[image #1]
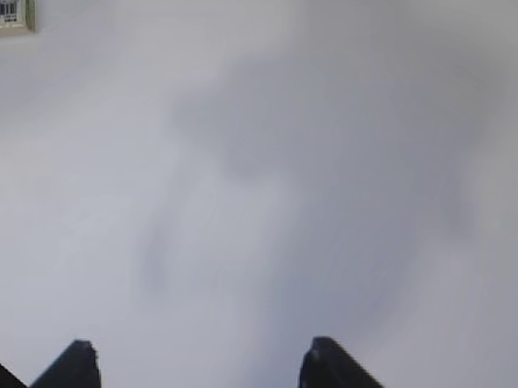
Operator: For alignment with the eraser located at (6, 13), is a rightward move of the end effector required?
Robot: no
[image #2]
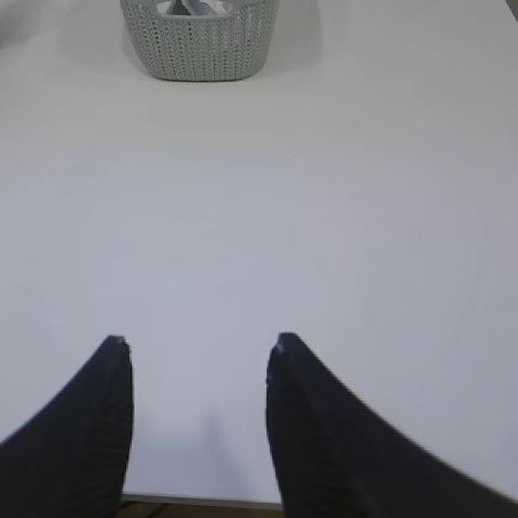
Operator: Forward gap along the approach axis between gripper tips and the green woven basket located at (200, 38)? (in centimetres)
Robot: The along-axis distance from the fingertips to the green woven basket located at (200, 38) works out to 41.5 cm.
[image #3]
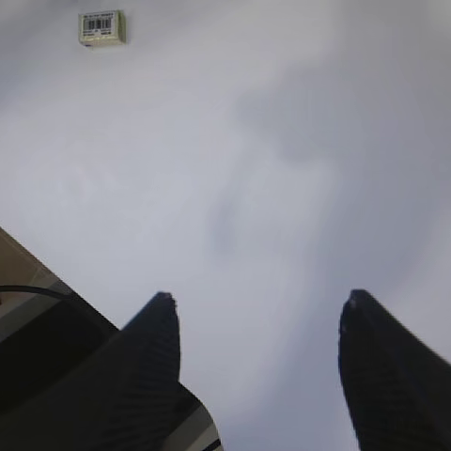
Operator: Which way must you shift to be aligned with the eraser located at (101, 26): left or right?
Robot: Relative to the gripper, the eraser located at (101, 26) is on the left.
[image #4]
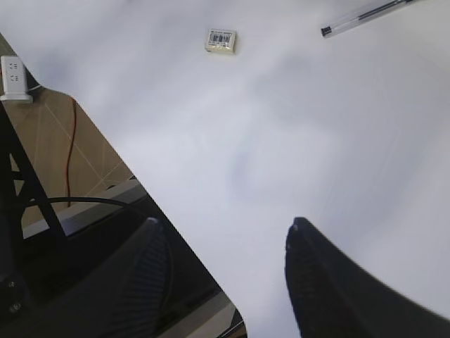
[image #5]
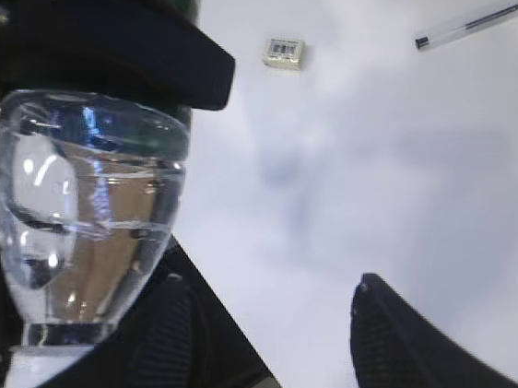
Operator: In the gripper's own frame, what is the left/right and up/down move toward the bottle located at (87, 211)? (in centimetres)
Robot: Depth aside, aligning with the bottle located at (87, 211) needs a move of 5.1 cm left and 1.5 cm up.
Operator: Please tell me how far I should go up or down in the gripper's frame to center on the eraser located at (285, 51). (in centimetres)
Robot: In the gripper's frame, the eraser located at (285, 51)'s up/down displacement from the approach line is 2.4 cm up.
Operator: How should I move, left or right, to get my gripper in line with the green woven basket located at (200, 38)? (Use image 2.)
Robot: The side of the gripper that the green woven basket located at (200, 38) is on is the right.
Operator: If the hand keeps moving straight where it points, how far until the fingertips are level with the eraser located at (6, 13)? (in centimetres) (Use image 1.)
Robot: The forward offset of the eraser located at (6, 13) from the gripper's fingertips along the gripper's pointing direction is 27.7 cm.
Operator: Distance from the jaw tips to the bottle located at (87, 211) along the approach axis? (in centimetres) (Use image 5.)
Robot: Projected onto the approach axis, the distance from the fingertips to the bottle located at (87, 211) comes to 1.8 cm.
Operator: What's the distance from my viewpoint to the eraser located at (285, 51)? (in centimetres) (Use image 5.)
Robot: The eraser located at (285, 51) is at a depth of 38.0 cm.
